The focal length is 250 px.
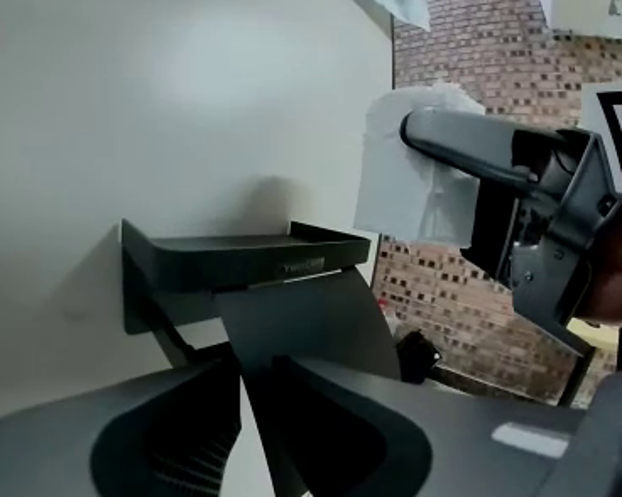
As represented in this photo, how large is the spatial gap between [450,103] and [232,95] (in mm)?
177

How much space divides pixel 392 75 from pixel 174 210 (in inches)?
17.85

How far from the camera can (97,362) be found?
0.501 feet

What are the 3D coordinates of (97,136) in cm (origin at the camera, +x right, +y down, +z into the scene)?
(-14.5, -7.9, 12.9)

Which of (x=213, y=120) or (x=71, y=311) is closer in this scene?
(x=71, y=311)

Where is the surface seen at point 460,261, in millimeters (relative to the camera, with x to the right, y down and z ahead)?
(1037, 92, 1708)

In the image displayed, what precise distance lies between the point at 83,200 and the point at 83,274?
0.181 feet

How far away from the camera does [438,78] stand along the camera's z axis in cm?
186.1

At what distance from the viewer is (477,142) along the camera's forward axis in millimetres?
134

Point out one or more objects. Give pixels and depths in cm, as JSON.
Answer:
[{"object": "roll", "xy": [401, 171], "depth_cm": 16.6}]

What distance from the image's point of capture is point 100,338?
15.4 centimetres

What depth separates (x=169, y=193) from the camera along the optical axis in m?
0.18

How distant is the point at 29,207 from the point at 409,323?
82.79 inches

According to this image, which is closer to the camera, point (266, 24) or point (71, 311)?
point (71, 311)

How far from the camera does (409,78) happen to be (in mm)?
2031

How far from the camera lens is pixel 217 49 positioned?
0.18 m

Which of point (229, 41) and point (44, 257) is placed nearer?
point (44, 257)

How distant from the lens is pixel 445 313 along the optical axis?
1728mm
